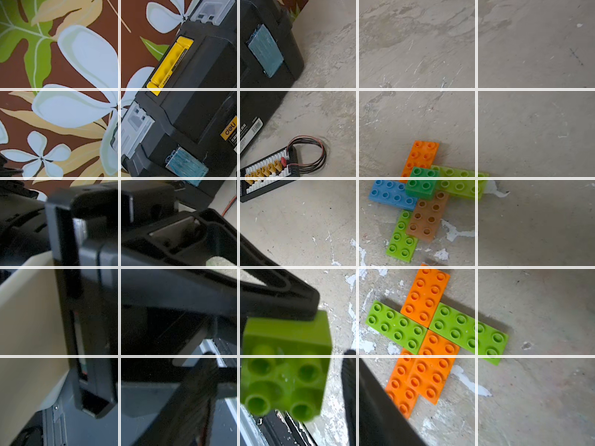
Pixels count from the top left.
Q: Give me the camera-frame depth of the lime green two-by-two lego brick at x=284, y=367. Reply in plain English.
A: 0.089 m, roughly.
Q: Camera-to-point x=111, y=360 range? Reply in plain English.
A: Estimated at 0.097 m.
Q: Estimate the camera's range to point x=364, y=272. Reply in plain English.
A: The depth is 0.372 m.
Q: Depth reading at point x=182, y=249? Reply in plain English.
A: 0.111 m or so.
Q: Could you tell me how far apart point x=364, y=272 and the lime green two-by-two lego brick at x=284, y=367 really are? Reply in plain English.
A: 0.301 m or so.
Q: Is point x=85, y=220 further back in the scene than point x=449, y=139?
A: No.
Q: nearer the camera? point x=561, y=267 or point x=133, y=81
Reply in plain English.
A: It looks like point x=561, y=267 is nearer.
